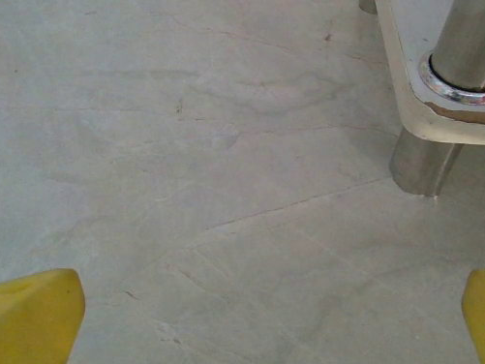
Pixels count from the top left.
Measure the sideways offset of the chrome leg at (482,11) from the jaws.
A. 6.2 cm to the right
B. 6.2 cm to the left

A

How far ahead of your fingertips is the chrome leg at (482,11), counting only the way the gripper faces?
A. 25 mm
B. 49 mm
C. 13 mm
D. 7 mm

B

